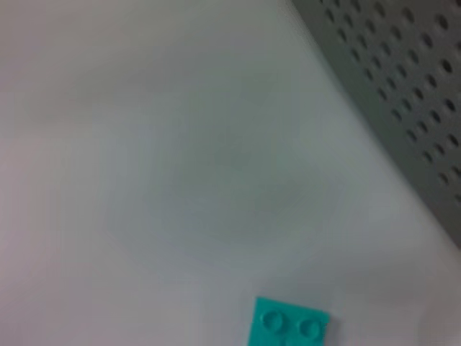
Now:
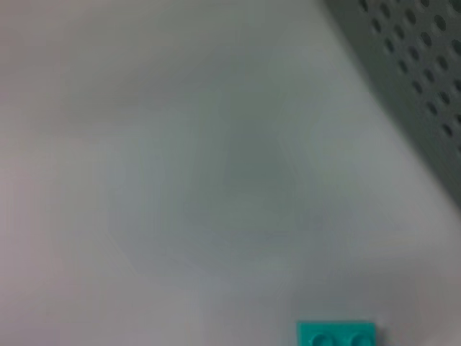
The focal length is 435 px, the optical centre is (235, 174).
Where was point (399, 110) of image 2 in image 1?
[359, 99]
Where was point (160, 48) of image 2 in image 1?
[133, 43]
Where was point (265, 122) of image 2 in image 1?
[233, 113]
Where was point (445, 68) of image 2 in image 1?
[390, 56]
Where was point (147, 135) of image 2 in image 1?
[119, 126]
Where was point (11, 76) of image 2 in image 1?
out of view
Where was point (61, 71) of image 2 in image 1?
[38, 66]
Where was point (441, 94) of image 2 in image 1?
[389, 81]
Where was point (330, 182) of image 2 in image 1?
[295, 170]
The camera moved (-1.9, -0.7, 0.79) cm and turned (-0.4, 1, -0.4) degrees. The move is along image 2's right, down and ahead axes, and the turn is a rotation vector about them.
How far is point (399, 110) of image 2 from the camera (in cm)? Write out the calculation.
In image 1: (359, 99)
Lens distortion: small
With the camera's turn undone = (359, 99) rotated by (0.4, -1, 0.4) degrees = (352, 97)
Parallax in x = 352 - 399 = -47 px
Pixels from centre = 352 - 235 = 117 px
Depth = (focal length * move right - pixels from centre * move ahead) / parallax = (435 * (-1.9) - 117 * 0.79) / (-47) = (-826.5 - 92.43) / (-47) = -918.93 / (-47) = 19.6 cm
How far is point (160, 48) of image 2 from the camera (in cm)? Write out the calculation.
In image 1: (133, 43)
Lens distortion: small
With the camera's turn undone = (133, 43) rotated by (0.4, -1, 0.4) degrees = (126, 38)
Parallax in x = 126 - 160 = -34 px
Pixels from centre = 126 - 235 = -109 px
Depth = (focal length * move right - pixels from centre * move ahead) / parallax = (435 * (-1.9) - (-109) * 0.79) / (-34) = (-826.5 - (-86.11)) / (-34) = -740.39 / (-34) = 21.8 cm
